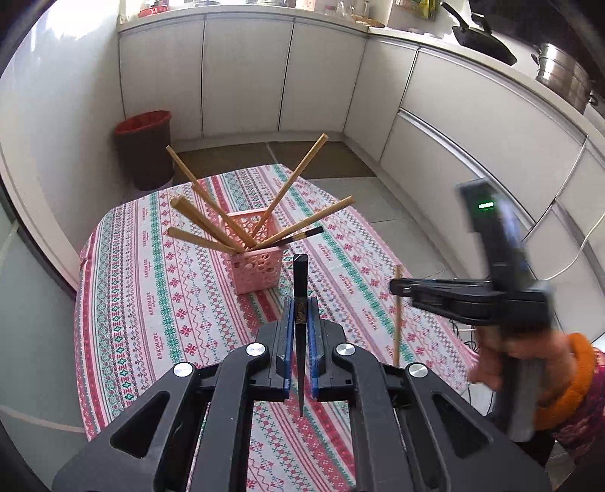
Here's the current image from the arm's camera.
shallower of the spot at [308, 112] and the spot at [163, 100]: The spot at [163, 100].
viewer distance to the spot at [372, 105]: 98 cm.
depth to the spot at [220, 127]: 102 cm.
the spot at [169, 269] observed depth: 34 cm.
sensor-to-spot at [322, 104] distance: 109 cm.
camera depth of the spot at [348, 134]: 123 cm.
